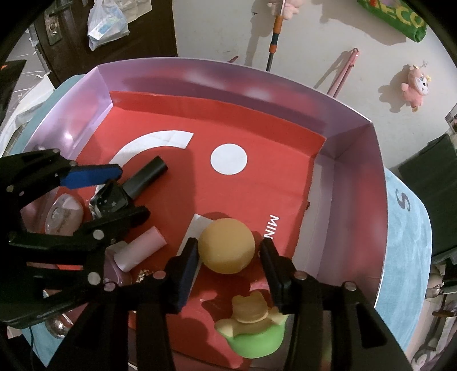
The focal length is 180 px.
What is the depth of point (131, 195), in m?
0.124
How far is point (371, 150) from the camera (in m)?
0.097
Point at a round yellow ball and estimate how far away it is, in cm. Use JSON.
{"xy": [226, 245], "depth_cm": 10.9}
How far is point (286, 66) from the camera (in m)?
0.742
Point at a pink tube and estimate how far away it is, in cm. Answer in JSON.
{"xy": [140, 252], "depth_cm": 10.9}
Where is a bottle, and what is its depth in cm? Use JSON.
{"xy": [110, 198], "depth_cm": 11.6}
